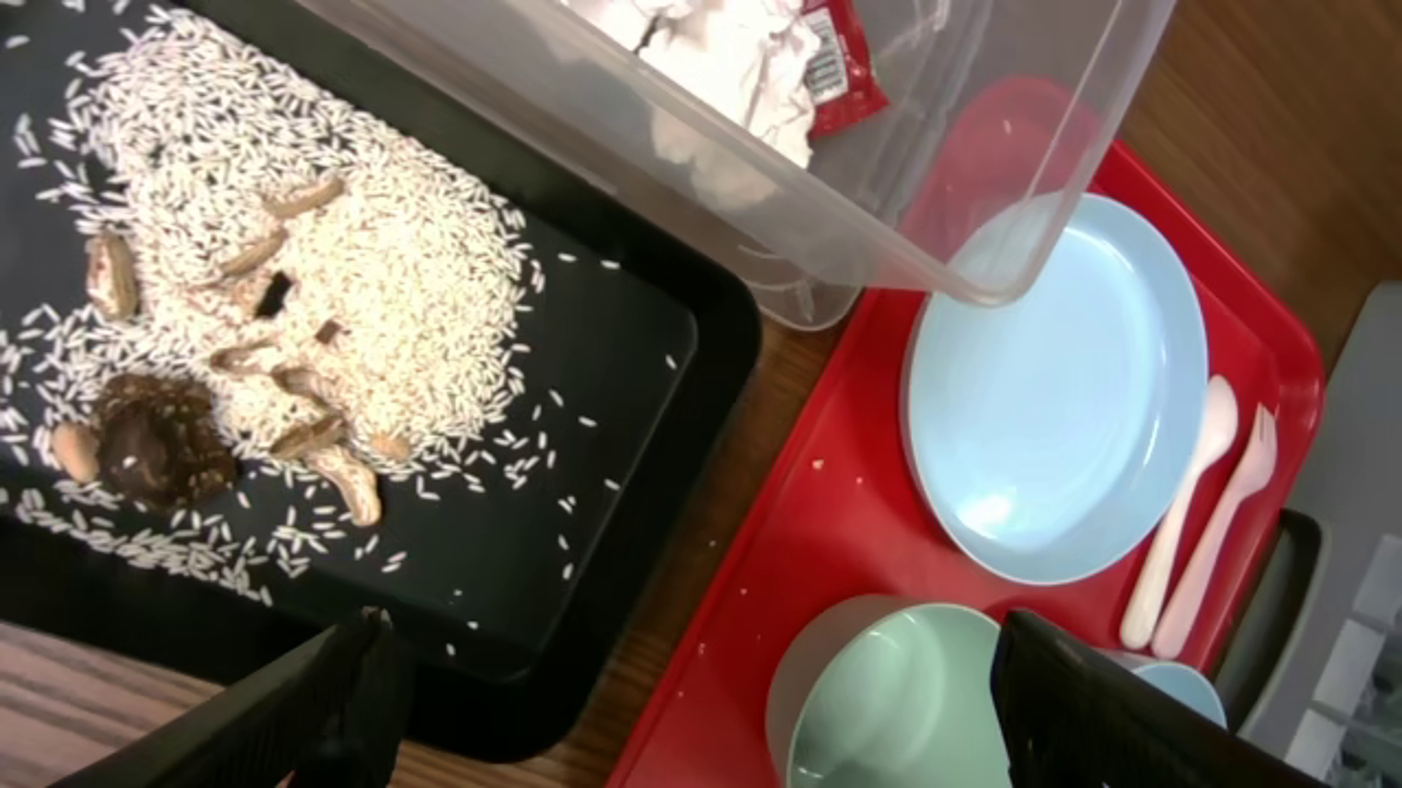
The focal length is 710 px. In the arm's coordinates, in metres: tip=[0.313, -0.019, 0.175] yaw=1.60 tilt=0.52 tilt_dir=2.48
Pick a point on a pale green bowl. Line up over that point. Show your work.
Pale green bowl: at (879, 714)
Going straight down, the gripper lands at: (533, 454)
Gap right in the picture ≈ 0.158 m
Gap up in the picture ≈ -0.130 m
Picture right, in the arm's axes = (cos(yaw), sin(yaw)) = (cos(1.60), sin(1.60)) = (-0.029, 1.000)
Picture up, in the arm's axes = (-sin(yaw), cos(yaw)) = (-1.000, -0.029)
Move = gap right · picture right + gap up · picture up = 0.158 · (-0.029, 1.000) + (-0.130) · (-1.000, -0.029) = (0.125, 0.162) m
Goal = tip + move = (0.313, -0.019) + (0.125, 0.162) = (0.438, 0.143) m
Distance to move = √(0.125² + 0.162²) = 0.205 m
Lined up before the move (within 0.02 m)? 0.205 ≥ 0.02, so no
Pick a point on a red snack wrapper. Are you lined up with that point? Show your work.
Red snack wrapper: at (848, 99)
Going straight down, the gripper lands at: (533, 454)
Gap right in the picture ≈ 0.125 m
Gap up in the picture ≈ 0.143 m
Picture right, in the arm's axes = (cos(yaw), sin(yaw)) = (cos(1.60), sin(1.60)) = (-0.029, 1.000)
Picture up, in the arm's axes = (-sin(yaw), cos(yaw)) = (-1.000, -0.029)
Move = gap right · picture right + gap up · picture up = 0.125 · (-0.029, 1.000) + 0.143 · (-1.000, -0.029) = (-0.147, 0.121) m
Goal = tip + move = (0.313, -0.019) + (-0.147, 0.121) = (0.166, 0.102) m
Distance to move = √((-0.147)² + 0.121²) = 0.190 m
Lined up (within 0.02 m)? 0.190 ≥ 0.02, so no
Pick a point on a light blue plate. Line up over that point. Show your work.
Light blue plate: at (1054, 379)
Going straight down, the gripper lands at: (533, 454)
Gap right in the picture ≈ 0.254 m
Gap up in the picture ≈ 0.028 m
Picture right, in the arm's axes = (cos(yaw), sin(yaw)) = (cos(1.60), sin(1.60)) = (-0.029, 1.000)
Picture up, in the arm's axes = (-sin(yaw), cos(yaw)) = (-1.000, -0.029)
Move = gap right · picture right + gap up · picture up = 0.254 · (-0.029, 1.000) + 0.028 · (-1.000, -0.029) = (-0.035, 0.253) m
Goal = tip + move = (0.313, -0.019) + (-0.035, 0.253) = (0.278, 0.234) m
Distance to move = √((-0.035)² + 0.253²) = 0.255 m
Lined up before the move (within 0.02 m)? 0.255 ≥ 0.02, so no
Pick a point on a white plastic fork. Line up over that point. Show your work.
White plastic fork: at (1254, 471)
Going straight down, the gripper lands at: (533, 454)
Gap right in the picture ≈ 0.401 m
Gap up in the picture ≈ -0.025 m
Picture right, in the arm's axes = (cos(yaw), sin(yaw)) = (cos(1.60), sin(1.60)) = (-0.029, 1.000)
Picture up, in the arm's axes = (-sin(yaw), cos(yaw)) = (-1.000, -0.029)
Move = gap right · picture right + gap up · picture up = 0.401 · (-0.029, 1.000) + (-0.025) · (-1.000, -0.029) = (0.013, 0.402) m
Goal = tip + move = (0.313, -0.019) + (0.013, 0.402) = (0.326, 0.383) m
Distance to move = √(0.013² + 0.402²) = 0.402 m
Lined up before the move (within 0.02 m)? 0.402 ≥ 0.02, so no
